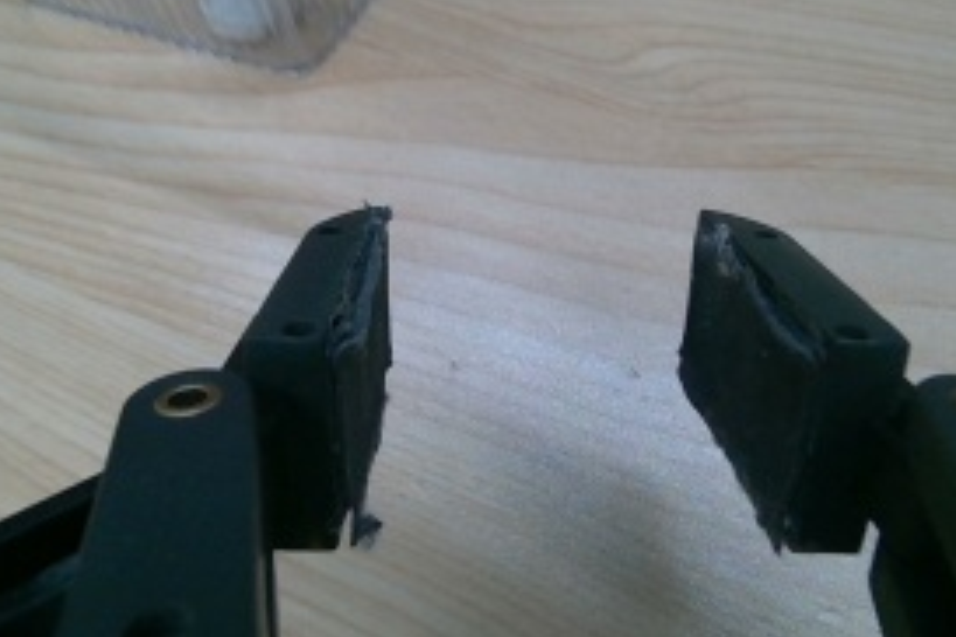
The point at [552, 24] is 0.0 in above the tabletop.
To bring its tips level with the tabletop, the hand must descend 1.3 in.
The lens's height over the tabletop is 5.2 in.
